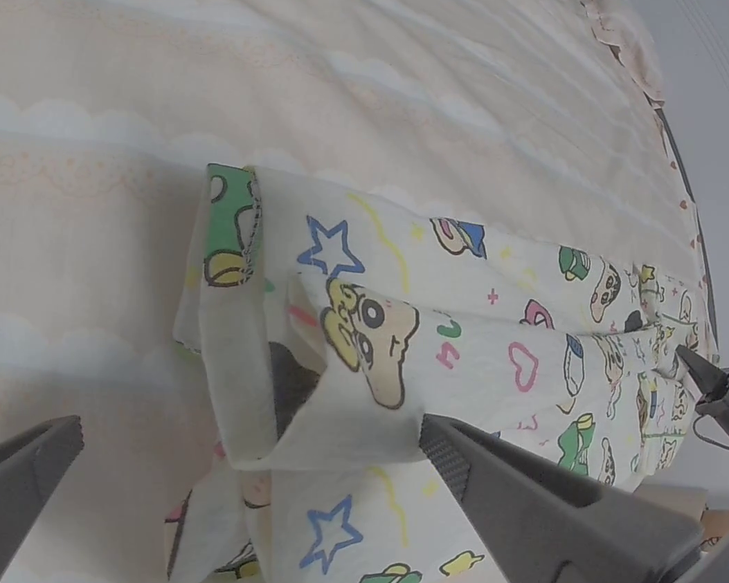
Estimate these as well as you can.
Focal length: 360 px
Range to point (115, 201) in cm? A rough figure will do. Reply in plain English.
It's 9 cm away.
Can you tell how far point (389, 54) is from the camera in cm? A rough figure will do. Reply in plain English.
It's 18 cm away.
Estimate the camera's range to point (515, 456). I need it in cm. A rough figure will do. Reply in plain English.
Approximately 8 cm.
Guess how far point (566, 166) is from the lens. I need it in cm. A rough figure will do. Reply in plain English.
30 cm.
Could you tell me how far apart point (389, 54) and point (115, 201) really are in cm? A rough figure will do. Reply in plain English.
It comes to 17 cm.
